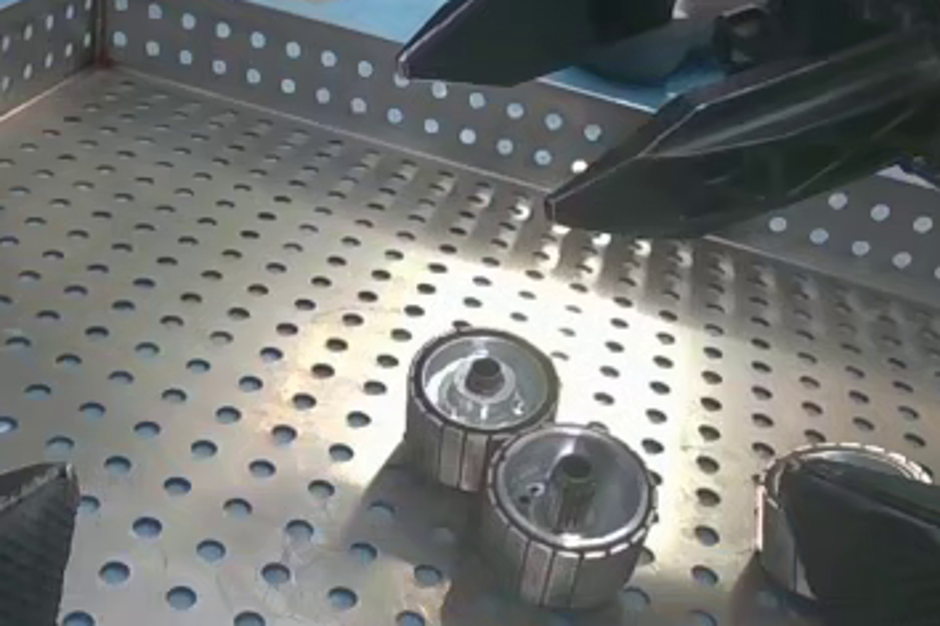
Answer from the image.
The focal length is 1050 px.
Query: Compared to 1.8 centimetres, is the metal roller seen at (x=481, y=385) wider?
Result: yep
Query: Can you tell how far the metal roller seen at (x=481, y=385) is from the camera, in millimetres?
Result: around 243 millimetres
